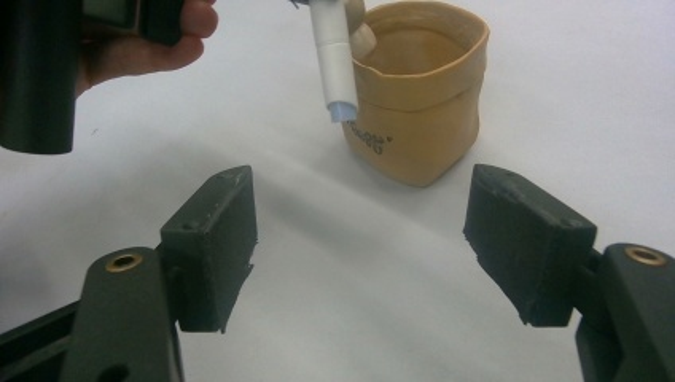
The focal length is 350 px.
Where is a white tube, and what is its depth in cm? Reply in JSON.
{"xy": [336, 78], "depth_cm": 13.1}
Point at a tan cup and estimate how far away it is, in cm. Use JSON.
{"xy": [411, 134], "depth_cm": 17.4}
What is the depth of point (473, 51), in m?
0.15
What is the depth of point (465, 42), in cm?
17.9
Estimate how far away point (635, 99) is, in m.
0.22
